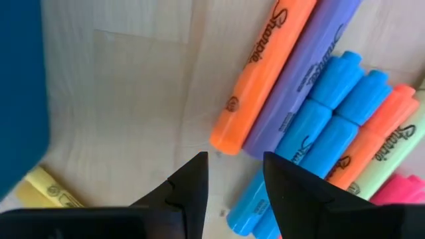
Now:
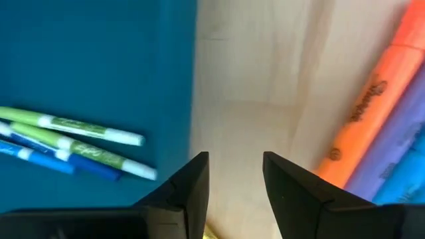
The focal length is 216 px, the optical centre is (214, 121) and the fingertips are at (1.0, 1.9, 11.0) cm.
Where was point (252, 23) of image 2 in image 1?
out of view
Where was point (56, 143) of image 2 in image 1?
out of view
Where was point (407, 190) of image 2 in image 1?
[303, 142]
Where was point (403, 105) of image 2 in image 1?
[305, 40]
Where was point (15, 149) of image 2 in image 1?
out of view
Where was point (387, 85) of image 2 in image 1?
[288, 13]
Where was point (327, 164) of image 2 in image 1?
[225, 116]
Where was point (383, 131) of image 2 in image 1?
[283, 73]
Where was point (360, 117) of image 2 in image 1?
[260, 55]
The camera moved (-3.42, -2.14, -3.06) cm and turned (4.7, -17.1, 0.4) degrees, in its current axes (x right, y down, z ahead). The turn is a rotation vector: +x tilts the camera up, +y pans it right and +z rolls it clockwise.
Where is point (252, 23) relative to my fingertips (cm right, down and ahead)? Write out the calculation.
Match in image 1: out of view, so can't triangulate
Estimated depth ≈ 13.6 cm
Right of the camera = (x − centre x) × depth ÷ focal length = (252 − 214) × 13.6 ÷ 216 = 2.4 cm
Down from the camera = (y − centre y) × depth ÷ focal length = (23 − 121) × 13.6 ÷ 216 = -6.2 cm
Offset = (right, down, depth) − fingertips = (2.4, -6.2, 13.6) − (1.0, 1.9, 11.0) = (1.4, -8.1, 2.6) cm
Would closing now pinch that exact spot? no
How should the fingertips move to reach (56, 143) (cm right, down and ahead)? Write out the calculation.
Match in image 1: out of view, so can't triangulate
Estimated depth ≈ 18.5 cm
Right of the camera ≈ -13.7 cm
Down from the camera ≈ 1.9 cm
Offset = (right, down, depth) − fingertips = (-13.7, 1.9, 18.5) − (1.0, 1.9, 11.0) = (-14.7, 0.0, 7.5) cm
Would closing now pinch that exact spot? no
